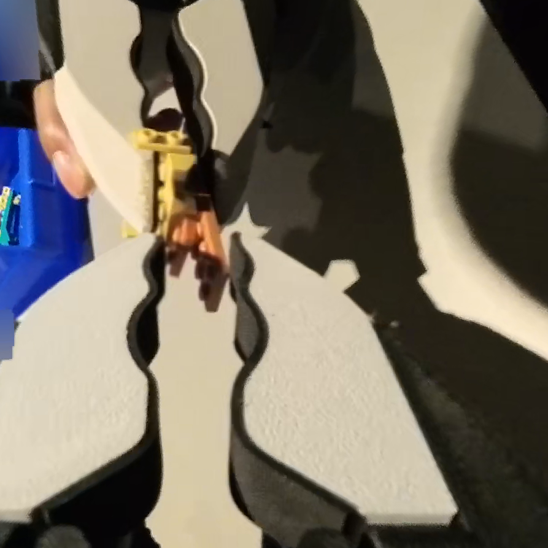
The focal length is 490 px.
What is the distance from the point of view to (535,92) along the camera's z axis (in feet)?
0.612

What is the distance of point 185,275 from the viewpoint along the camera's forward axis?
29.6 centimetres

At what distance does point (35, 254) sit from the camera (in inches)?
13.57

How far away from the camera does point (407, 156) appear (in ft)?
0.706

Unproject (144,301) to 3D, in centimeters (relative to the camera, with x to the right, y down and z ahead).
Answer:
(-2.7, 0.5, 9.7)

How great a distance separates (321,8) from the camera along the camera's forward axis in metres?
0.262

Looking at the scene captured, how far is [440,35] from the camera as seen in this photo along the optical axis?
21.6 centimetres

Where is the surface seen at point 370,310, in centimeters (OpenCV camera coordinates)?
(3.7, 1.5, 21.3)

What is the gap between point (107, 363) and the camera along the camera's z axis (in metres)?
0.081

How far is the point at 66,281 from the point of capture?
3.90 inches

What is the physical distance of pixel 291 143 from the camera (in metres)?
0.259
